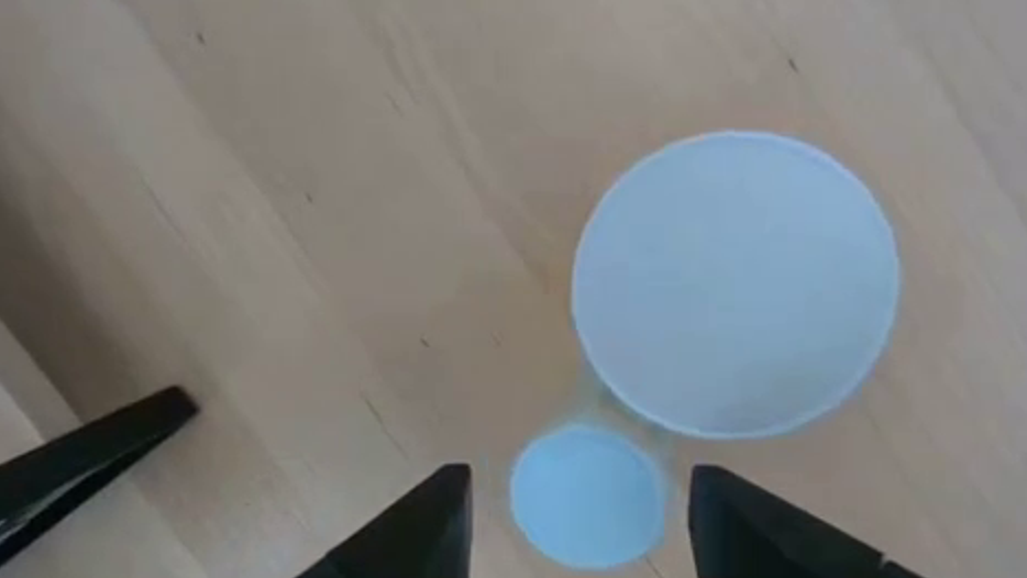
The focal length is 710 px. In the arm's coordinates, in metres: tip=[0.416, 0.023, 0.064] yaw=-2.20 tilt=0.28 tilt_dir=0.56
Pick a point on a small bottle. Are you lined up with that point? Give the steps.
Small bottle: at (586, 499)
Where the gripper would land: (598, 469)
Gap right in the picture ~ -0.002 m
Gap up in the picture ~ -0.005 m
Picture right, in the arm's axes = (cos(yaw), sin(yaw)) = (cos(-2.20), sin(-2.20)) = (-0.589, -0.808)
Picture up, in the arm's axes = (-sin(yaw), cos(yaw)) = (0.808, -0.589)
Move = gap right * picture right + gap up * picture up = -0.002 * (-0.589, -0.808) + (-0.005) * (0.808, -0.589) = (-0.003, 0.005) m
New position = tip + move = (0.416, 0.023) + (-0.003, 0.005) = (0.413, 0.028) m
Length of the move = sqrt((-0.003)**2 + 0.005**2) = 0.006 m
Lined up (within 0.02 m)? 0.006 < 0.02, so yes
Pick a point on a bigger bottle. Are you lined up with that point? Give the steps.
Bigger bottle: at (737, 284)
Where the gripper would land: (598, 469)
Gap right in the picture ~ 0.019 m
Gap up in the picture ~ 0.031 m
Picture right, in the arm's axes = (cos(yaw), sin(yaw)) = (cos(-2.20), sin(-2.20)) = (-0.589, -0.808)
Picture up, in the arm's axes = (-sin(yaw), cos(yaw)) = (0.808, -0.589)
Move = gap right * picture right + gap up * picture up = 0.019 * (-0.589, -0.808) + 0.031 * (0.808, -0.589) = (0.014, -0.034) m
New position = tip + move = (0.416, 0.023) + (0.014, -0.034) = (0.430, -0.011) m
Length of the move = sqrt(0.014**2 + (-0.034)**2) = 0.037 m
Lined up (within 0.02 m)? 0.037 >= 0.02, so no
